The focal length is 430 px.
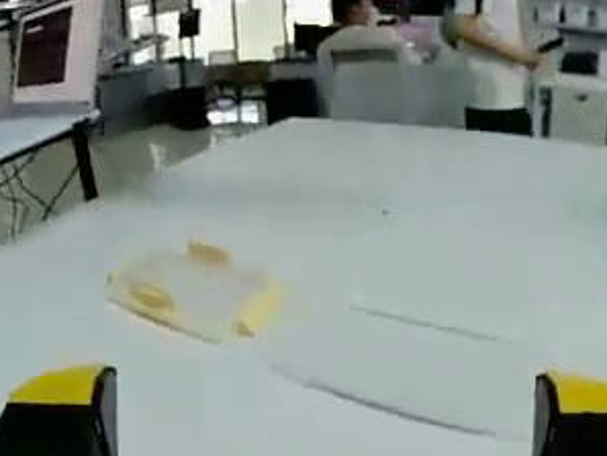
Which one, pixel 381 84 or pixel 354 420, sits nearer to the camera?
pixel 354 420

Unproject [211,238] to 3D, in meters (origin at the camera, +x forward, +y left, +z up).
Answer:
(0.572, 0.123, -0.015)

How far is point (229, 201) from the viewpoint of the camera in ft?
2.287

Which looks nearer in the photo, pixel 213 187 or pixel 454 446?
pixel 454 446

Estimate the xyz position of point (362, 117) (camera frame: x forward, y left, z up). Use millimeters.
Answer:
(1558, -220, 408)

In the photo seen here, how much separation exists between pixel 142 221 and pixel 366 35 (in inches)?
78.89

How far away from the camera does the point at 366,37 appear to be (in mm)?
2234

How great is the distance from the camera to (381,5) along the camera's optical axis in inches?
127.84

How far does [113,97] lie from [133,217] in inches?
202.58

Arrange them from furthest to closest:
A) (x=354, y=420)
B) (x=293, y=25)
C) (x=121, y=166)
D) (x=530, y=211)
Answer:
(x=293, y=25) → (x=121, y=166) → (x=530, y=211) → (x=354, y=420)

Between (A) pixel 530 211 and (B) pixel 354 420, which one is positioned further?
(A) pixel 530 211

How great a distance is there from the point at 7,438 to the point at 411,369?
31.3 centimetres

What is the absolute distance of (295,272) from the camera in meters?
0.485

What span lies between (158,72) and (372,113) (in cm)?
468.3

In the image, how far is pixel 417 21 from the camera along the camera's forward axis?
130.54 inches

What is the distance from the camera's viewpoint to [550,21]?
4285mm

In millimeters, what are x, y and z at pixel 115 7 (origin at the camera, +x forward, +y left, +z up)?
(5039, 2654, 3001)

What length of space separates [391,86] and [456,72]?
0.248 m

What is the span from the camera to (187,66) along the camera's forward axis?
212.07 inches

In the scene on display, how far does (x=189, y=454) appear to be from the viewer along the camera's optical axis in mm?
263

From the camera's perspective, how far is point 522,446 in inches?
9.60

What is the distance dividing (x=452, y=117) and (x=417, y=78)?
0.189 m

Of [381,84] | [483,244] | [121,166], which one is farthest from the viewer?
[121,166]
